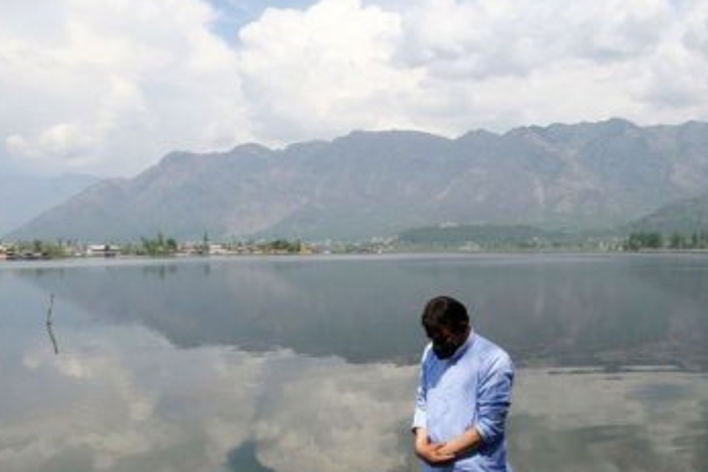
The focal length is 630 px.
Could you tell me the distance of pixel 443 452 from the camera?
4549 mm

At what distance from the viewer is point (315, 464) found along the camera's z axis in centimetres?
2147

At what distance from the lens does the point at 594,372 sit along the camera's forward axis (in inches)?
1345

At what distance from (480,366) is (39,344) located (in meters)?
52.4

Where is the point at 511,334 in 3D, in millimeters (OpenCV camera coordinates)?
(13073, 8103, 50135)

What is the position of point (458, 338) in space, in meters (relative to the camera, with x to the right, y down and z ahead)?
(0.82, 0.80, 4.80)

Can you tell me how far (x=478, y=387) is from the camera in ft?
15.3

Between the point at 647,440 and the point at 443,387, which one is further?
the point at 647,440

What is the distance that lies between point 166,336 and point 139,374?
16.3 m

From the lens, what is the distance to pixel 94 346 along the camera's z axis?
49.8 m

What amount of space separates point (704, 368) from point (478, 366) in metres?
36.3

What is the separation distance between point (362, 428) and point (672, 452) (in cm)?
1207

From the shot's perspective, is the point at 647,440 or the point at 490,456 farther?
the point at 647,440

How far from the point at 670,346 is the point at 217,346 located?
3358 cm

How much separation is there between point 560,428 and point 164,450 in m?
15.0

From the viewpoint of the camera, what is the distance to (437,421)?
483cm

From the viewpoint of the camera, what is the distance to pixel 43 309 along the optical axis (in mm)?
75811

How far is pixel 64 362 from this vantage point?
43.4 m

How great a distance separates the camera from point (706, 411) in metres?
25.1

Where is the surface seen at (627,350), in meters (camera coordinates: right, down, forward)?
(19.33, 7.97, 41.20)
